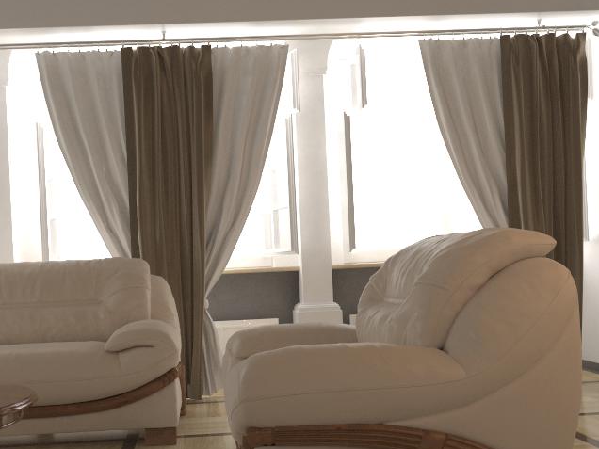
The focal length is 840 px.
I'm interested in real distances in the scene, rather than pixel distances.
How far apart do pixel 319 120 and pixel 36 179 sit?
203 centimetres

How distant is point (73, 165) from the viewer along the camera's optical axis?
5.14 meters

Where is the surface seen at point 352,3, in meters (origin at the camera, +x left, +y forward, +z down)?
(-0.32, 5.22, -1.35)

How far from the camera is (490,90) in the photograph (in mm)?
5485

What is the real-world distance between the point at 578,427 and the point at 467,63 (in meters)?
2.54

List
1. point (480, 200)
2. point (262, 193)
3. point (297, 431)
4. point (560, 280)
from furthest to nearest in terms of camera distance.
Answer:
point (262, 193)
point (480, 200)
point (560, 280)
point (297, 431)

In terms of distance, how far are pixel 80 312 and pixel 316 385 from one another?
7.49ft

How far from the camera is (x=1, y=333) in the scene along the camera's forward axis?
13.8 ft

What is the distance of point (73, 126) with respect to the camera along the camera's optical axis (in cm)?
520

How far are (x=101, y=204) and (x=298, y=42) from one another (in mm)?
1701

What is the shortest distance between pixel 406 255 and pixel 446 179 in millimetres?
3211

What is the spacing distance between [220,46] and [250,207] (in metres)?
1.17

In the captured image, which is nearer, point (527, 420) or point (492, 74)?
point (527, 420)

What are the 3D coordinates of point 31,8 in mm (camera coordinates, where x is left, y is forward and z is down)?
(1607, 4992, -1298)

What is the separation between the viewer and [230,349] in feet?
11.1

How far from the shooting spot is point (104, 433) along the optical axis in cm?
412

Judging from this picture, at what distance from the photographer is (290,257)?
6.00 metres

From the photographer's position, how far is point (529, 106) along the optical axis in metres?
5.44

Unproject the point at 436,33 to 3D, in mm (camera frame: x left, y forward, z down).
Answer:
(-861, 5443, -1205)

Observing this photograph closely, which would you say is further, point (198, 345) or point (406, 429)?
point (198, 345)

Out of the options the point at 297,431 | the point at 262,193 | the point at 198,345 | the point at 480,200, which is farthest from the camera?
the point at 262,193

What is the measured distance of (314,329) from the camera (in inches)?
132

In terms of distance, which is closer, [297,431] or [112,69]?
[297,431]
